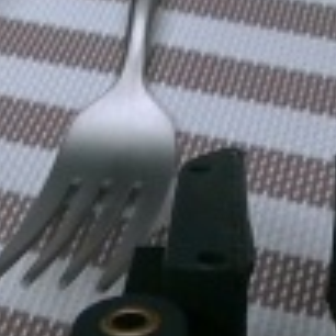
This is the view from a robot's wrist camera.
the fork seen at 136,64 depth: 15.9 cm
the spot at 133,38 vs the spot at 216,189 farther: the spot at 133,38
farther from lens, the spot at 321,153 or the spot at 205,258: the spot at 321,153
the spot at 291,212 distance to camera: 13.5 cm
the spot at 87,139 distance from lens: 14.9 cm
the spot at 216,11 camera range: 16.8 cm
